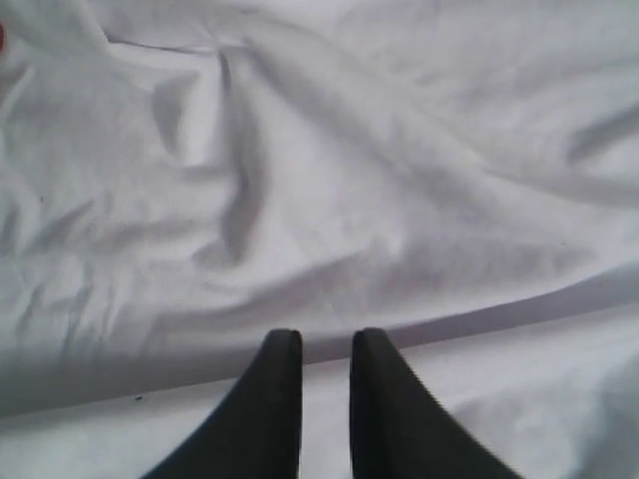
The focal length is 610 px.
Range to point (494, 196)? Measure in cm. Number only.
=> 22.9
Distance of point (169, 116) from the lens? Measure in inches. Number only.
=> 9.5
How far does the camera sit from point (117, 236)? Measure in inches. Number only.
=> 9.8
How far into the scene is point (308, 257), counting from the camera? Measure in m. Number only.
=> 0.239
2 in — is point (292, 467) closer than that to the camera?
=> No
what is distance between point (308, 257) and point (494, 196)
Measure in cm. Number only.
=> 7.5
